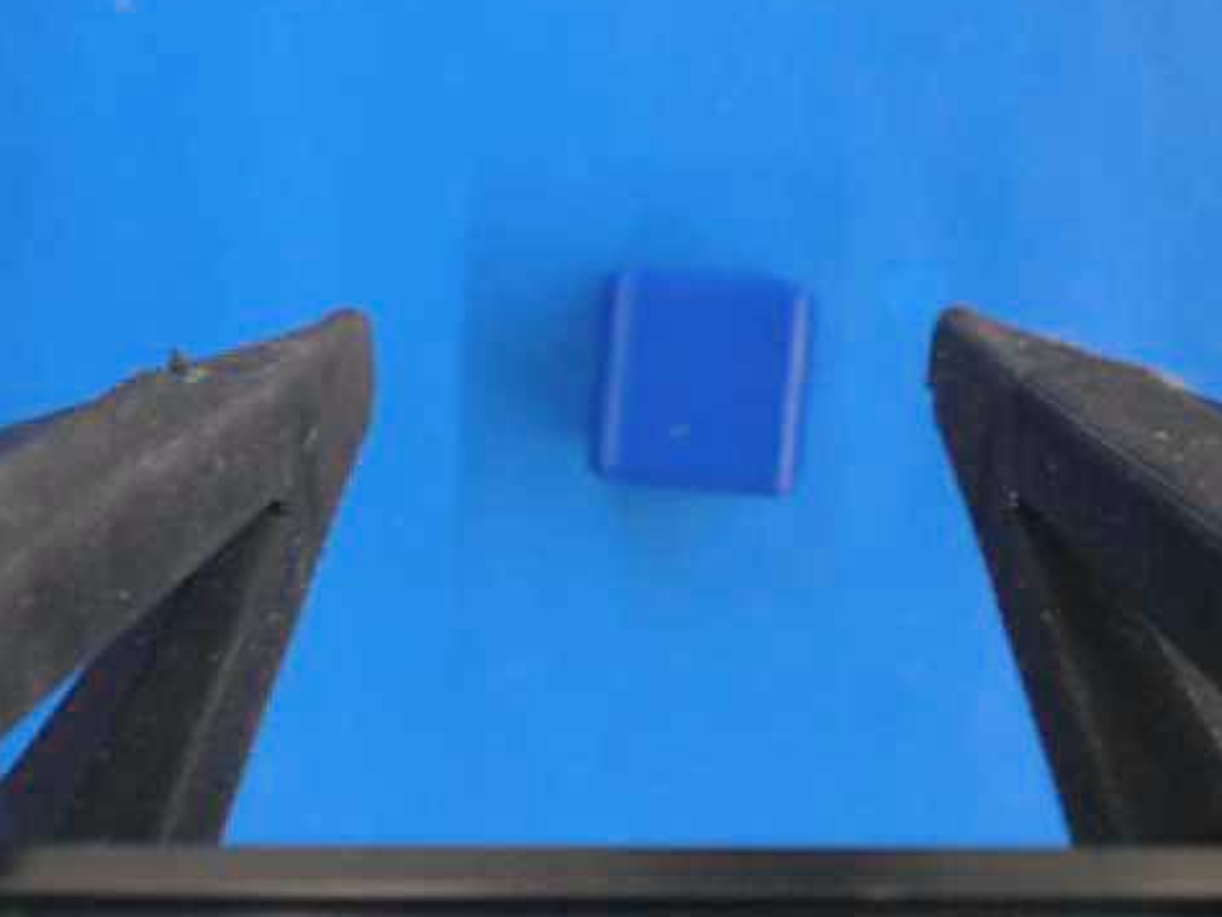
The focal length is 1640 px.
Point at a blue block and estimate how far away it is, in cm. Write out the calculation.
Pixel: (702, 381)
Endpoints: (692, 489), (710, 271)
Size in pixels = sqrt((710 - 692)**2 + (489 - 271)**2) = 219 px
Physical size ~ 4.1 cm
Depth = focal length * physical size / size in pixels = 1640 * 4.1 / 219 = 30.7 cm
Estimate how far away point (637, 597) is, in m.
0.346
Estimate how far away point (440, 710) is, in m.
0.345
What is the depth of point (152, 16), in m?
0.340
